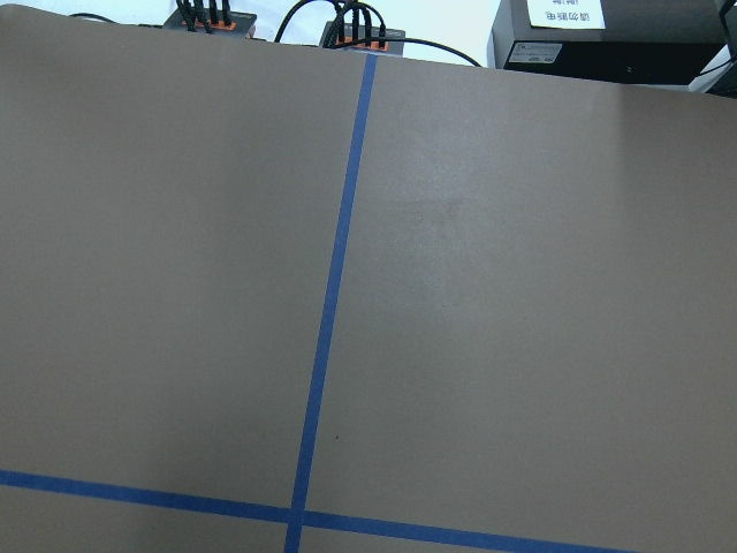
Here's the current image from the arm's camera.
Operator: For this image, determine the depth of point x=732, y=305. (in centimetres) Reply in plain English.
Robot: Depth: 43.4 cm.
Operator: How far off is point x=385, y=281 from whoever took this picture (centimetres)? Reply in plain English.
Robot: 43.1 cm or so.
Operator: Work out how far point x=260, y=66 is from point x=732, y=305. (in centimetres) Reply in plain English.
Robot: Close to 45.6 cm.
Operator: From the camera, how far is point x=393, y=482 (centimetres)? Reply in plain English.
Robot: Its depth is about 38.6 cm.
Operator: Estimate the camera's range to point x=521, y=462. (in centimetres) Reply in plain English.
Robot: 39.2 cm, roughly.
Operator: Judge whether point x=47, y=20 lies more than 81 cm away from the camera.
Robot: nope
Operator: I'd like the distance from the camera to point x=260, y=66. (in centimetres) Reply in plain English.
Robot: Estimated at 48.8 cm.
